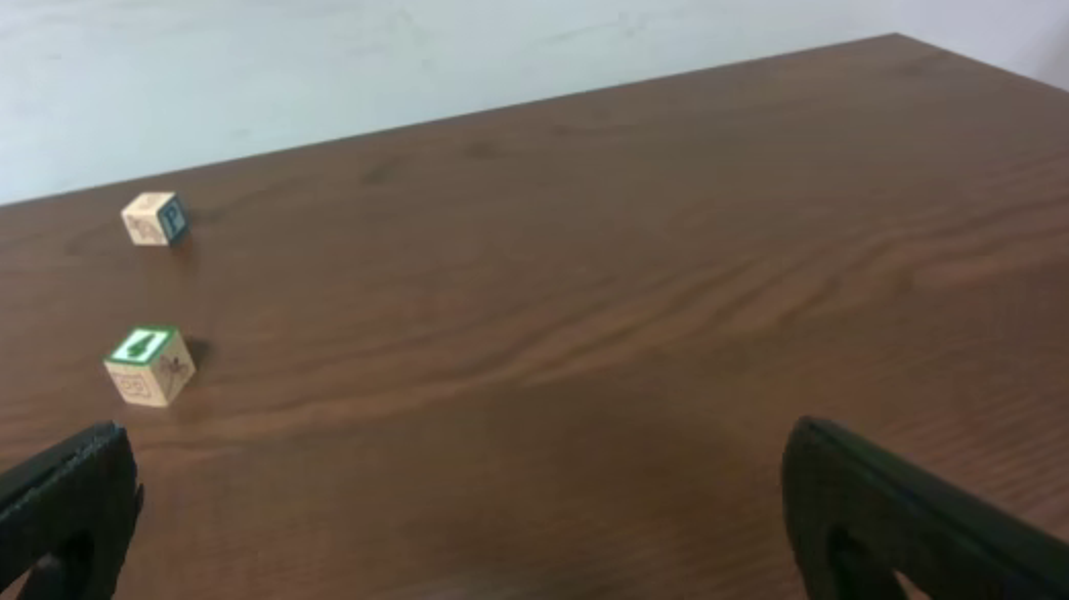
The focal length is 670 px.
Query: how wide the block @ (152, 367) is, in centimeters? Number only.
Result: 4.4
